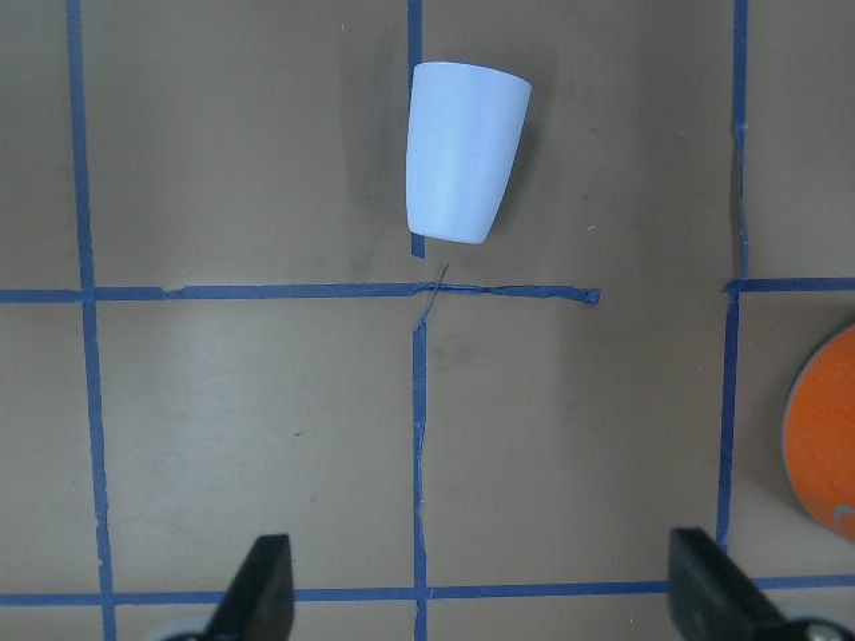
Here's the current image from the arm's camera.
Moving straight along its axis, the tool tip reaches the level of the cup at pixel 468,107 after 24.4 cm.
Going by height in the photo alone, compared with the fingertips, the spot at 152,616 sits lower.
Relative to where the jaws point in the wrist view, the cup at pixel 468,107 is 16.7 cm up.
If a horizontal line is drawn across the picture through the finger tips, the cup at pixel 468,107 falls above it.
